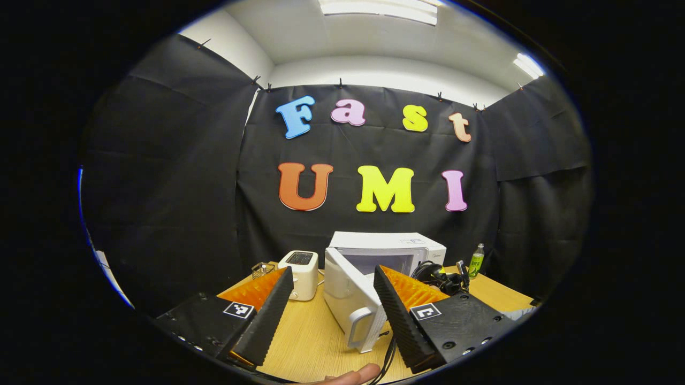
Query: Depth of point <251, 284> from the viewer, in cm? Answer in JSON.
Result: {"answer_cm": 9.8}
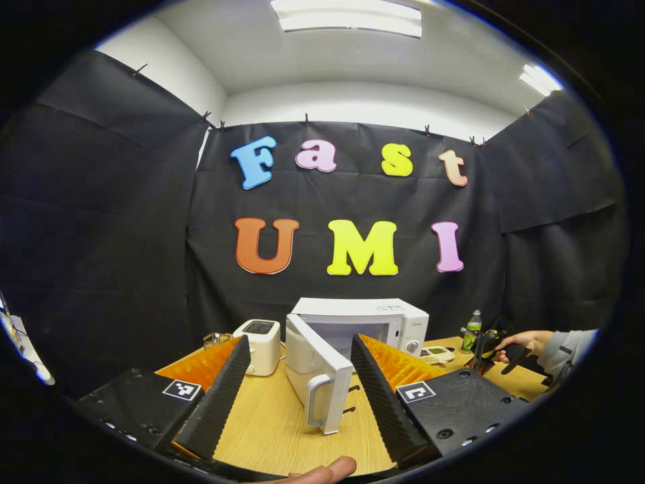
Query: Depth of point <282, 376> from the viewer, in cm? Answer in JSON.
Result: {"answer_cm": 51.3}
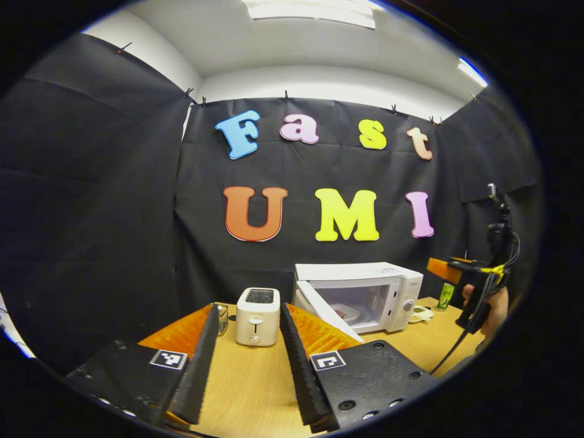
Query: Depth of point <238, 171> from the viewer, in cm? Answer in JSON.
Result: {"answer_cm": 92.0}
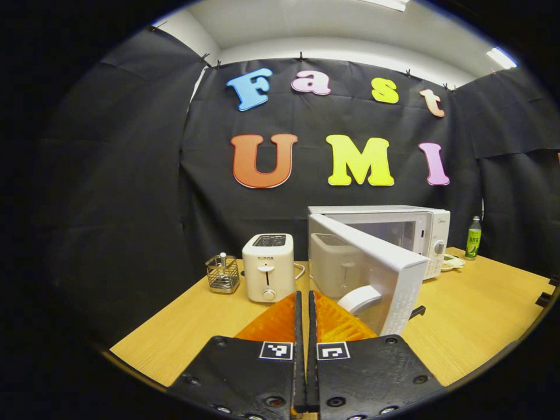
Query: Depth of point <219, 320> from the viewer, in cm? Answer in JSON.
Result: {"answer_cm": 31.3}
